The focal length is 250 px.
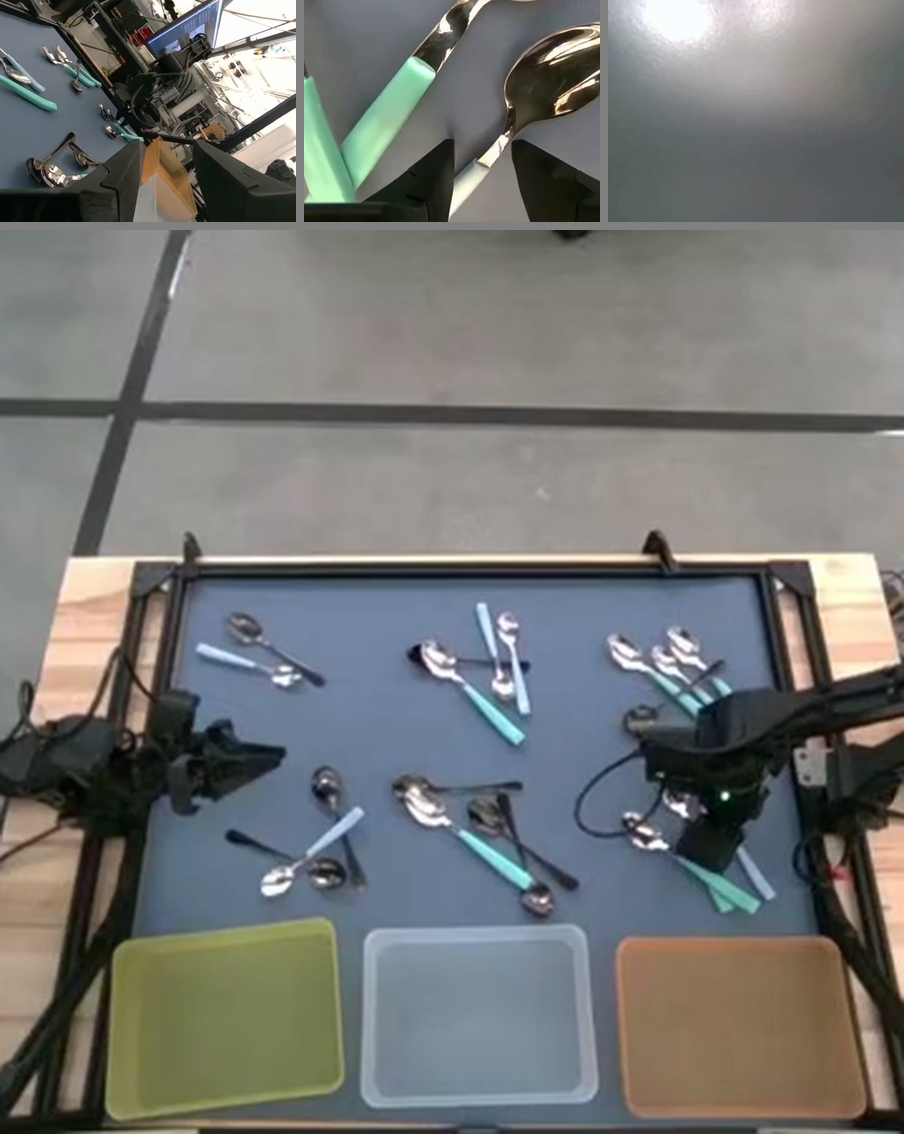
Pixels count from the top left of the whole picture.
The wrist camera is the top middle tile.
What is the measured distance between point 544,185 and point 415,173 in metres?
0.04

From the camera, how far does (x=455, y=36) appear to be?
84 millimetres

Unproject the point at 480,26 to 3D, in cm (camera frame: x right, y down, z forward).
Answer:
(1.0, -2.9, 8.4)

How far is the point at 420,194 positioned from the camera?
2.44 inches

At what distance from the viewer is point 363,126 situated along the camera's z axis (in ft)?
0.33

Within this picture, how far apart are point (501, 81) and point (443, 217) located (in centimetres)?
5.2

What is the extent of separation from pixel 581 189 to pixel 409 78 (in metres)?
0.07

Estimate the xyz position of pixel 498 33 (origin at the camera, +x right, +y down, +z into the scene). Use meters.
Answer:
(0.016, -0.026, 0.084)

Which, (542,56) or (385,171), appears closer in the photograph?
(542,56)

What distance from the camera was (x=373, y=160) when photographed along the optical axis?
0.348 ft

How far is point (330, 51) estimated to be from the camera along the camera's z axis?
0.323 ft

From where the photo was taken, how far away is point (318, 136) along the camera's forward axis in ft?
0.32

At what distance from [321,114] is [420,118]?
0.124 ft

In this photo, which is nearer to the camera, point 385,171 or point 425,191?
point 425,191

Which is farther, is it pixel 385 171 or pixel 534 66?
pixel 385 171

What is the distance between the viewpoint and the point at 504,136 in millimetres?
104

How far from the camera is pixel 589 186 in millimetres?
64
